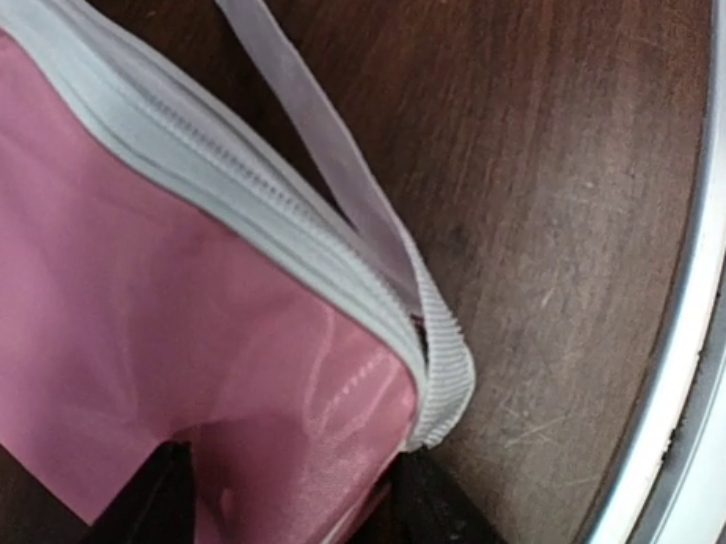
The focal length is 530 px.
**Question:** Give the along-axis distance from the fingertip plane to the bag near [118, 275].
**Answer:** For the fingertips to be even with the bag near [118, 275], the arm must advance 4.6 cm.

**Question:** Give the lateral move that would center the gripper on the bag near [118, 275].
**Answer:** The left/right gap between the gripper fingers and the bag near [118, 275] measures 4.4 cm to the left.

